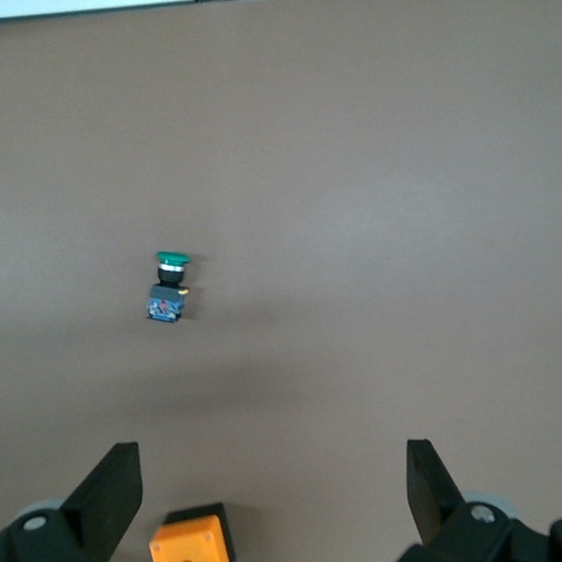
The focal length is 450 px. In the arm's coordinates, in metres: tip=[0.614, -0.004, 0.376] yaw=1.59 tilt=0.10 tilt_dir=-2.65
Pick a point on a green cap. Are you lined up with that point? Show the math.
Green cap: at (172, 258)
Spot straight below the gripper: (305, 322)
Gap right in the picture: about -0.151 m
Gap up in the picture: about 0.080 m
Picture right, in the arm's axes = (cos(yaw), sin(yaw)) = (cos(1.59), sin(1.59)) = (-0.019, 1.000)
Picture up, in the arm's axes = (-sin(yaw), cos(yaw)) = (-1.000, -0.019)
Move = gap right * picture right + gap up * picture up = -0.151 * (-0.019, 1.000) + 0.080 * (-1.000, -0.019) = (-0.077, -0.153) m
New position = tip + move = (0.614, -0.004) + (-0.077, -0.153) = (0.537, -0.157) m
Distance to move = sqrt((-0.077)^2 + (-0.153)^2) = 0.171 m
Lined up (within 0.02 m)? 0.171 >= 0.02, so no
